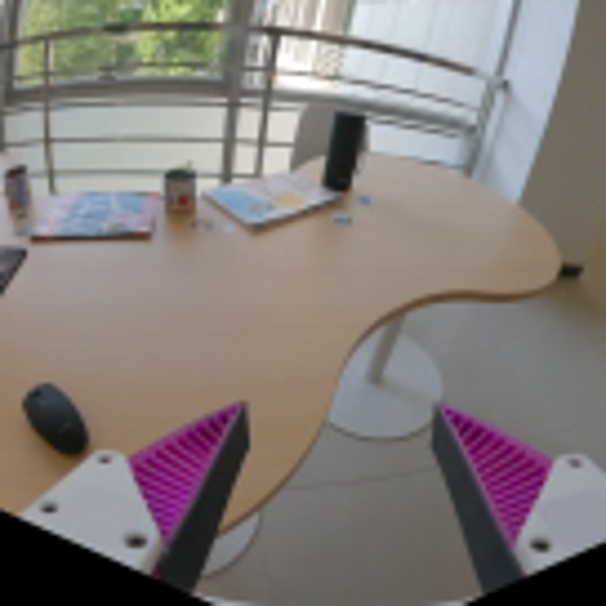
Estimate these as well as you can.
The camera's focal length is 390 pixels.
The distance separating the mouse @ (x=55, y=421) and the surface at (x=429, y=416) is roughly 1.29 m.
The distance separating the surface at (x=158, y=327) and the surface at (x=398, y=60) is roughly 2.09 m.
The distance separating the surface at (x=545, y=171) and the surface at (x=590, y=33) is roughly 0.89 m.
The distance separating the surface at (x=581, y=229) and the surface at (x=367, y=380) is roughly 1.90 m.
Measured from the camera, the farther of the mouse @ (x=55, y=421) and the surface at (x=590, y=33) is the surface at (x=590, y=33).
